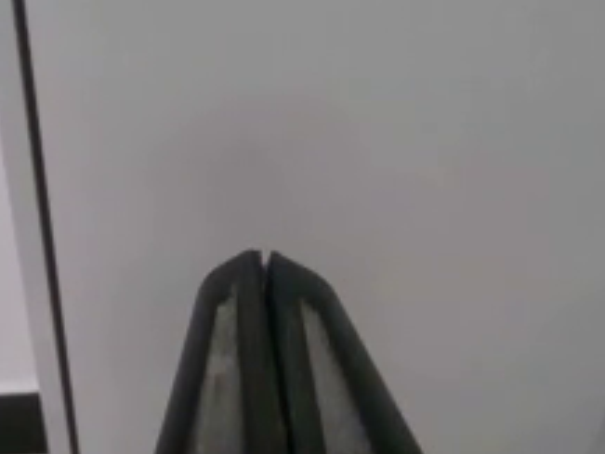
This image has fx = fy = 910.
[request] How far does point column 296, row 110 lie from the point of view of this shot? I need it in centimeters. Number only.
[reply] 25.3
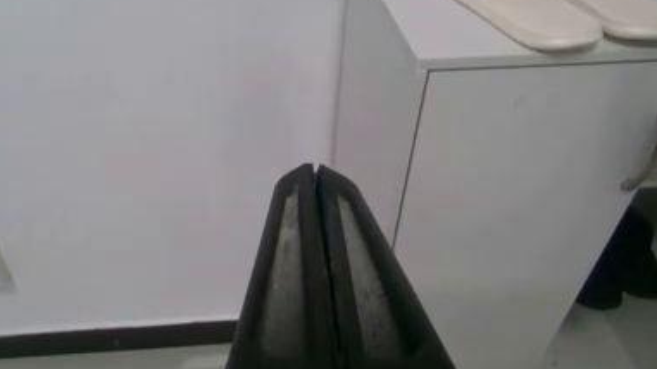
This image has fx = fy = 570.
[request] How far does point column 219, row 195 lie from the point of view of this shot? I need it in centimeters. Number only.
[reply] 75.5
